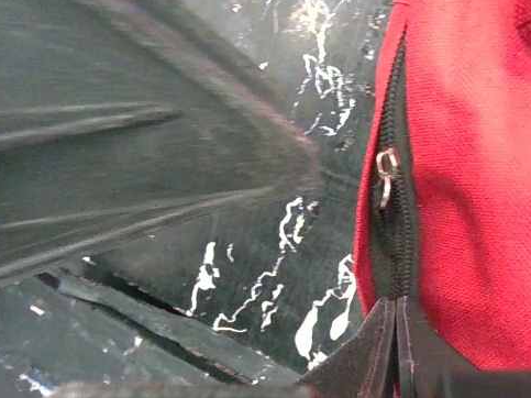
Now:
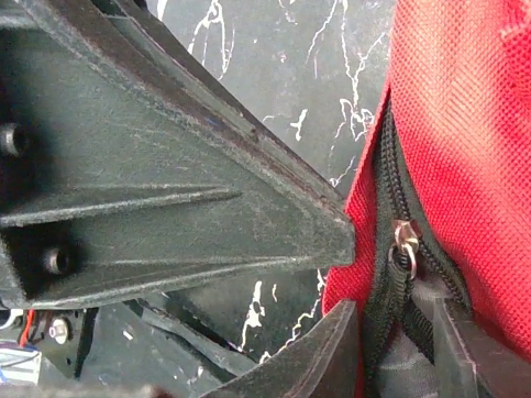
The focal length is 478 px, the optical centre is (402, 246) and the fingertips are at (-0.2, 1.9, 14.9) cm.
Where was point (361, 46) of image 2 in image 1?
[327, 2]
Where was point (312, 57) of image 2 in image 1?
[272, 9]
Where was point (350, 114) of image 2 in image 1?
[315, 71]
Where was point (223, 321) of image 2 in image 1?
[168, 286]
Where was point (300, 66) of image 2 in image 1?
[257, 18]
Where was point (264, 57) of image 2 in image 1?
[214, 4]
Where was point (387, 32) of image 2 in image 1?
out of view
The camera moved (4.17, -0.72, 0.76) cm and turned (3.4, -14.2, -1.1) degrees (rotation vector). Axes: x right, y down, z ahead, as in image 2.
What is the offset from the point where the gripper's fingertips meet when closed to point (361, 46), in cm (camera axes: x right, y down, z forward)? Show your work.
Match in image 1: (327, 2)
Lens distortion: small
Corrected for the turn = (327, 2) rotated by (-3.4, 14.2, 1.1) degrees = (451, 38)
Parallax in x = 451 - 361 = 90 px
Pixels from centre = 451 - 402 = 49 px
Depth = (focal length · move right - pixels from centre · move ahead) / parallax = (478 · 4.17 - 49 · 0.76) / 90 = (1993.26 - 37.24) / 90 = 1956.02 / 90 = 21.7 cm
Right of the camera = (x - centre x) · depth / focal length = (361 - 402) · 21.7 / 478 = -1.9 cm
Down from the camera = (y - centre y) · depth / focal length = (46 - 246) · 21.7 / 478 = -9.1 cm
From the fingertips = (right, down, depth) - fingertips = (-1.9, -9.1, 21.7) - (-0.2, 1.9, 14.9) = (-1.7, -11.0, 6.8) cm
If I closed now, would that point be between the fingertips? no
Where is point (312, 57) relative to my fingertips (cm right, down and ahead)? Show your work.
Match in image 1: (272, 9)
Lens distortion: small
Corrected for the turn = (272, 9) rotated by (-3.4, 14.2, 1.1) degrees = (399, 49)
Parallax in x = 399 - 312 = 87 px
Pixels from centre = 399 - 402 = -3 px
Depth = (focal length · move right - pixels from centre · move ahead) / parallax = (478 · 4.17 - (-3) · 0.76) / 87 = (1993.26 - (-2.28)) / 87 = 1995.54 / 87 = 22.9 cm
Right of the camera = (x - centre x) · depth / focal length = (312 - 402) · 22.9 / 478 = -4.3 cm
Down from the camera = (y - centre y) · depth / focal length = (57 - 246) · 22.9 / 478 = -9.1 cm
From the fingertips = (right, down, depth) - fingertips = (-4.3, -9.1, 22.9) - (-0.2, 1.9, 14.9) = (-4.1, -11.0, 8.0) cm
If I closed now, would that point be between the fingertips? no
